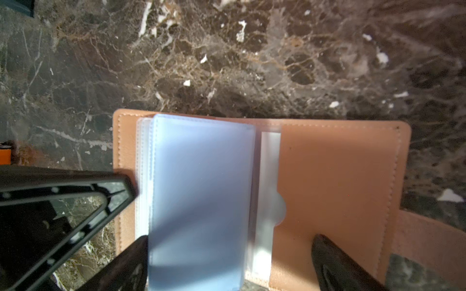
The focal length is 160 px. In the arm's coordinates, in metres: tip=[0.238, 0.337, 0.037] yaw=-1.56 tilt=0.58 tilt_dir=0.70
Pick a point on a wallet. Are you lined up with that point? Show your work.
Wallet: pixel (338, 166)
Spot straight below the gripper: (242, 226)
Offset right in the picture ≈ 0.055 m
Offset up in the picture ≈ 0.042 m
Picture right, in the arm's axes = (cos(yaw), sin(yaw)) = (cos(-1.56), sin(-1.56)) = (0.011, -1.000)
Picture up, in the arm's axes = (-sin(yaw), cos(yaw)) = (1.000, 0.011)
Move = offset right × picture right + offset up × picture up = 0.055 × (0.011, -1.000) + 0.042 × (1.000, 0.011) = (0.043, -0.055) m
Goal = tip + move = (0.238, 0.337) + (0.043, -0.055) = (0.281, 0.282) m
Distance to move = √(0.043² + (-0.055)²) = 0.070 m
Lined up (within 0.02 m)? 0.070 ≥ 0.02, so no
